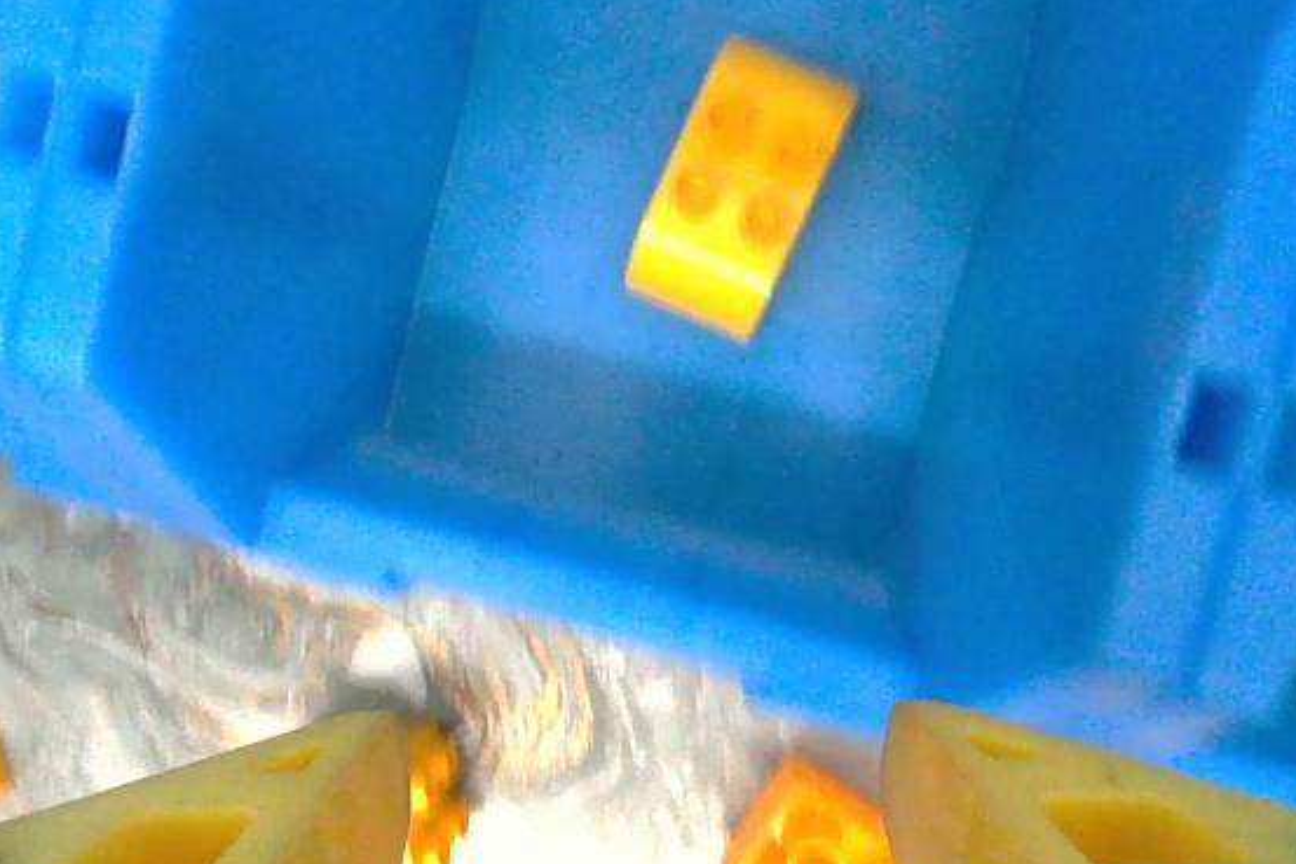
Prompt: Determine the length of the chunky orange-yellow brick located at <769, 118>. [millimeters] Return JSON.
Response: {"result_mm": 60}

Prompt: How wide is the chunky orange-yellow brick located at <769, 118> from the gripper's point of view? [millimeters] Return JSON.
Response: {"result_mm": 32}

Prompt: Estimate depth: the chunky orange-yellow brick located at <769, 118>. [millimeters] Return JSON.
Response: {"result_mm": 196}

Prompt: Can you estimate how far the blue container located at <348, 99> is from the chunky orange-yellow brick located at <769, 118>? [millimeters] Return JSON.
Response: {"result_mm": 87}

